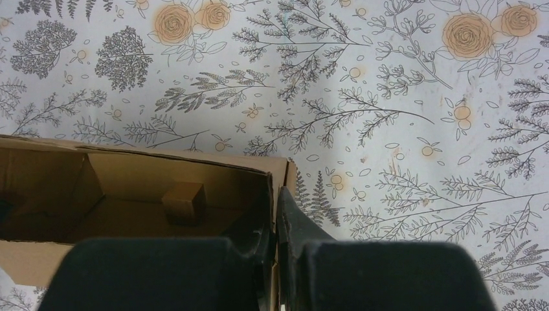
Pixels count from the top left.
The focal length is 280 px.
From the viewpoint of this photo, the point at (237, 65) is 10.0 inches away.
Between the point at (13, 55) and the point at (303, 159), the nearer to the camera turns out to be the point at (303, 159).
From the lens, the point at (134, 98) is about 10.4 inches away.
